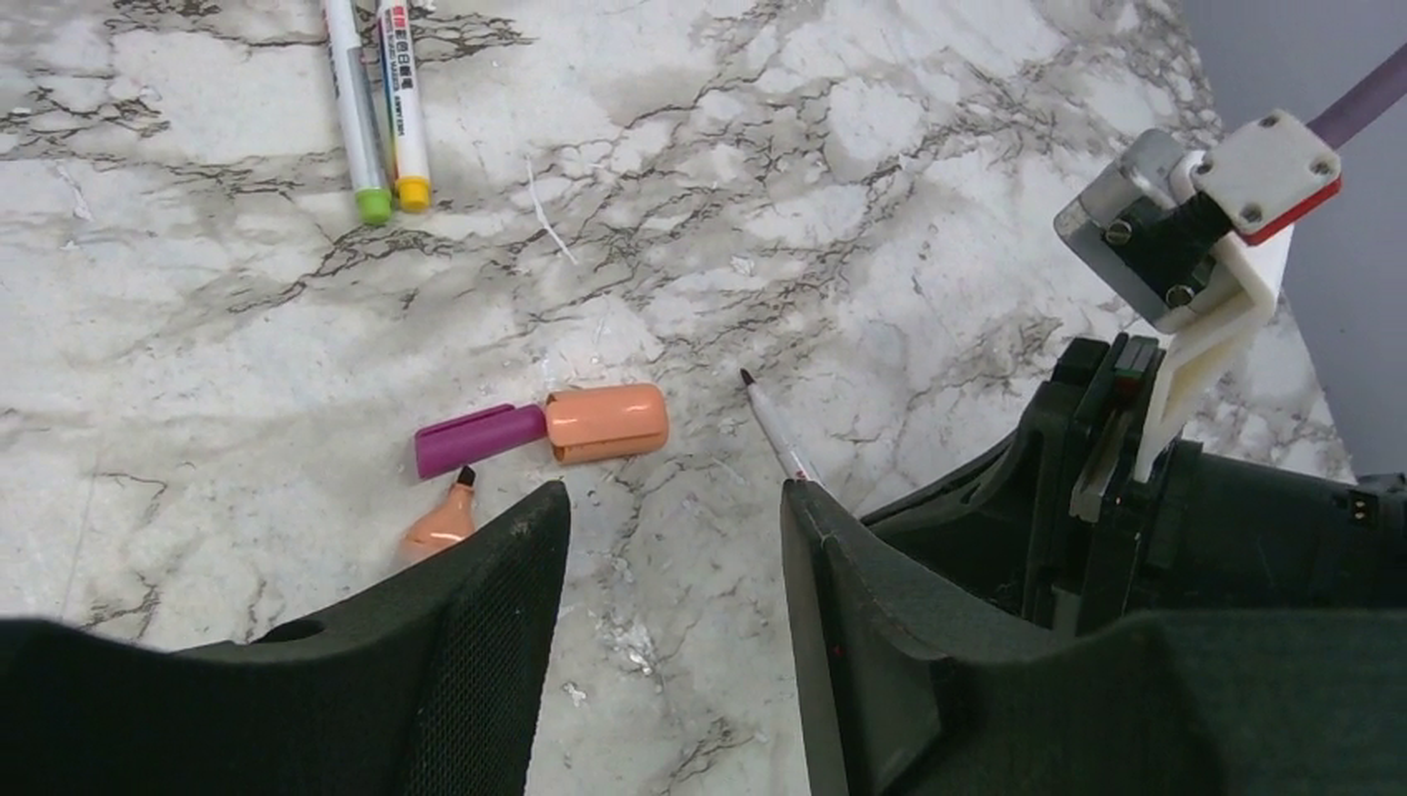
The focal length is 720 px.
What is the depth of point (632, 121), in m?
0.283
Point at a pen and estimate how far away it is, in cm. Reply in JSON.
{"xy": [344, 40], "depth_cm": 22.3}
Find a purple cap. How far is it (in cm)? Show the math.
Position in the image: (472, 438)
Edges: (416, 456), (543, 413)
Apparent span = sqrt((543 - 416)**2 + (456 - 413)**2) = 134 px
Physical span ~ 4.0 cm
Distance = focal length * physical span / apparent span = 720 * 4.0 / 134 = 21.5 cm
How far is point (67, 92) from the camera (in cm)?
19.4
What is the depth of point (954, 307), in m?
0.356
